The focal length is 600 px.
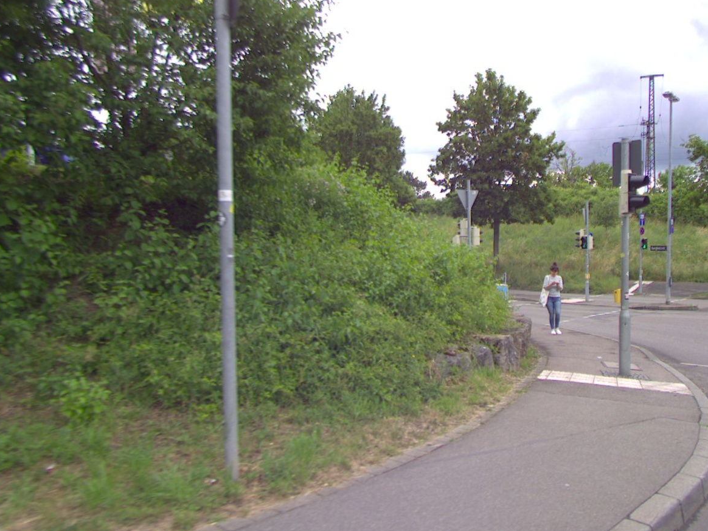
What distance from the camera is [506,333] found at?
26.5ft

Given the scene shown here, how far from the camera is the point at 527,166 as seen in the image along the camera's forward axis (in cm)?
3469

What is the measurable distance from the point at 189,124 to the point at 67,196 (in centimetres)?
168

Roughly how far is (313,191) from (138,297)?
12.8ft

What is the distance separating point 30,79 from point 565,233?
45521mm

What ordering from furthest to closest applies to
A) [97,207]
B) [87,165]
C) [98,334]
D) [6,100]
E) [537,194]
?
1. [537,194]
2. [97,207]
3. [87,165]
4. [98,334]
5. [6,100]

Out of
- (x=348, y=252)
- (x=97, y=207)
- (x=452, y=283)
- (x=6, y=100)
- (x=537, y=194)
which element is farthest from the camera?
(x=537, y=194)

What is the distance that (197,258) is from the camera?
6.21 meters

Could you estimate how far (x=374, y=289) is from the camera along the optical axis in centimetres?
697

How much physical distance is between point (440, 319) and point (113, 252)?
10.8 ft

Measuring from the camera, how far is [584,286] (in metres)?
31.9

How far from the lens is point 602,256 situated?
38.7 metres

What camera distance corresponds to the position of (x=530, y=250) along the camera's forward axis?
43.3 metres

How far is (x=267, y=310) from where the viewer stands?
219 inches

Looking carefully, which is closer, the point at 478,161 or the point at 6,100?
the point at 6,100

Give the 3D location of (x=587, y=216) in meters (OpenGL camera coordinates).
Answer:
(10.26, 2.05, -25.69)

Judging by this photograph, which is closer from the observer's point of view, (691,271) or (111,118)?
(111,118)

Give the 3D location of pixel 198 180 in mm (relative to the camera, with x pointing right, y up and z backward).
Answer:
(-1602, 853, -6430)

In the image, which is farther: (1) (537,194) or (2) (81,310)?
(1) (537,194)

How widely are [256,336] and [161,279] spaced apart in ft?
3.65

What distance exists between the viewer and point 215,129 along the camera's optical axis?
6.26m

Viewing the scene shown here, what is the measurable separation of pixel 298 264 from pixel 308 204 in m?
1.93

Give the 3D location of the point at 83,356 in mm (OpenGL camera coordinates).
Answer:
(-2085, -682, -4871)
